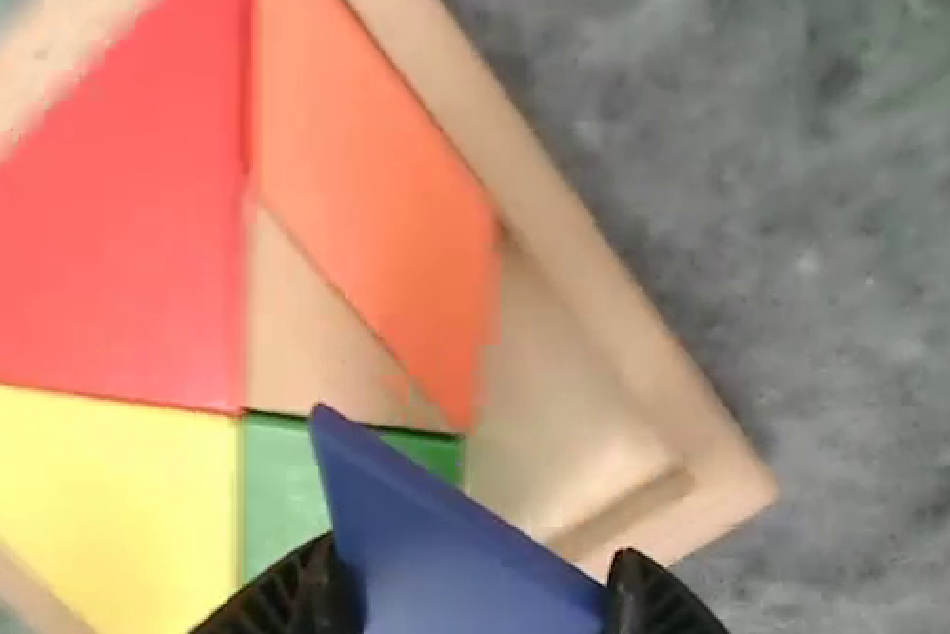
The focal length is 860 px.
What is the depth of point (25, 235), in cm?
13.2
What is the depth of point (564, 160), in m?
0.126
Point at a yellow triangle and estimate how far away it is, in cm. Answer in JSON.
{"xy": [107, 494], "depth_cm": 14.9}
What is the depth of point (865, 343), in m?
0.135
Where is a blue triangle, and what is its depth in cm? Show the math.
Pixel: (475, 615)
Opposite edges: (362, 607), (560, 559)
Size in pixels = sqrt((560 - 362)**2 + (607 - 559)**2) = 204 px
Physical size ~ 2.8 cm
Depth = focal length * physical size / size in pixels = 860 * 2.8 / 204 = 11.8 cm
